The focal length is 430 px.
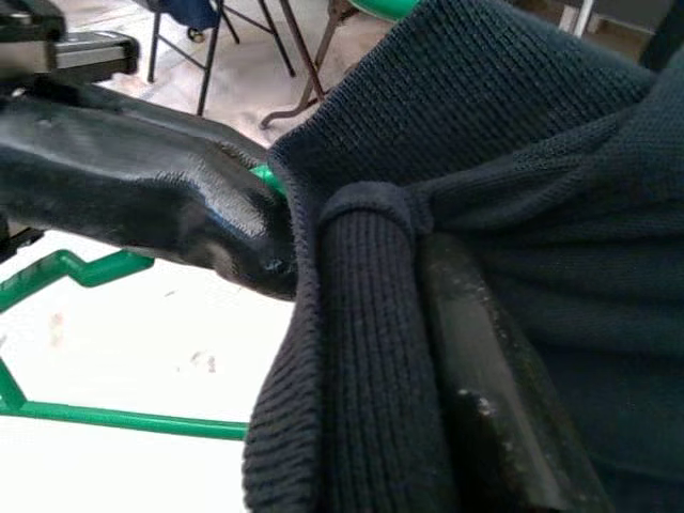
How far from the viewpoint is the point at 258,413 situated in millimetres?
71

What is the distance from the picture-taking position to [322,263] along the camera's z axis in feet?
0.221

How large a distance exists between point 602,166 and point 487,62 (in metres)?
0.027

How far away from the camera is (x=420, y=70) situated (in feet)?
0.262

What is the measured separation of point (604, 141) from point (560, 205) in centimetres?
1.2

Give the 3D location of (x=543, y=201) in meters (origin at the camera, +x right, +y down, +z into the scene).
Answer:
(0.035, -0.008, 0.075)

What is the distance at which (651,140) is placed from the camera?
0.213 ft

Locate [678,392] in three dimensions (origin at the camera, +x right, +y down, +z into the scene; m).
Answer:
(0.072, 0.031, 0.092)

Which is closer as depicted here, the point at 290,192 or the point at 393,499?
the point at 393,499

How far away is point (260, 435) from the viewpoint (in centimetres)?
6.9

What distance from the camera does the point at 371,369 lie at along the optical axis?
62mm

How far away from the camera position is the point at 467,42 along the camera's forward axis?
7.6 centimetres

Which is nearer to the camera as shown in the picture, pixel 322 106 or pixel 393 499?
pixel 393 499

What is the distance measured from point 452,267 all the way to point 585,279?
3.3 centimetres

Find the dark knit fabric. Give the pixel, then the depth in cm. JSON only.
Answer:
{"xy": [449, 128], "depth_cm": 8.3}

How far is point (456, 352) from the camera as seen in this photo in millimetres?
60

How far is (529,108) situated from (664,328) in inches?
1.99
